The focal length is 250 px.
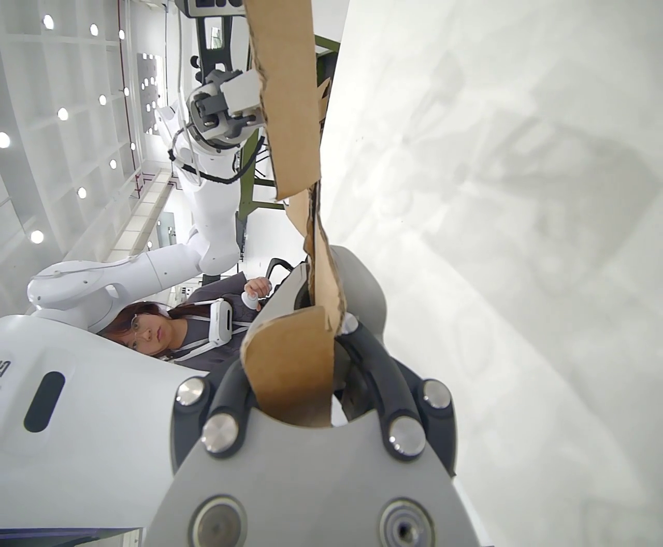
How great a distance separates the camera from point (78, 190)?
4528 mm

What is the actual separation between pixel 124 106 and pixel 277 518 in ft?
26.793

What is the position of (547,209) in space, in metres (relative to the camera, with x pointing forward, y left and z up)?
(0.180, -0.178, 0.042)

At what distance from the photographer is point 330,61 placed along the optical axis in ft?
2.925

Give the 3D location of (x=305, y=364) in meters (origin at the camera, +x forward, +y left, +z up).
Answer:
(0.073, 0.005, -0.030)

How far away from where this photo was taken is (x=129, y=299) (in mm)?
488

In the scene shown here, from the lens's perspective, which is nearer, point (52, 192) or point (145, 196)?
point (52, 192)

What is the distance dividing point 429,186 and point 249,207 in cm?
91.8

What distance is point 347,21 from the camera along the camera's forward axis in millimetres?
479

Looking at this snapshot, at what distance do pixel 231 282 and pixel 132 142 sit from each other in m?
7.143

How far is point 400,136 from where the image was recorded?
0.350 meters

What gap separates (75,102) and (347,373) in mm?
6945

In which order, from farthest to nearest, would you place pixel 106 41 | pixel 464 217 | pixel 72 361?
1. pixel 106 41
2. pixel 72 361
3. pixel 464 217

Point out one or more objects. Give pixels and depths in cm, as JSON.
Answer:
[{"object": "seated person", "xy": [156, 326], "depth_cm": 73.6}]

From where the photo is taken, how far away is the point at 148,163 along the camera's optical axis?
6.095 m

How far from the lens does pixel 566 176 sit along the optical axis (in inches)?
6.52

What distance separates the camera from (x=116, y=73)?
16.892 ft

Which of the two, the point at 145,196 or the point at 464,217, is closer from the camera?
the point at 464,217
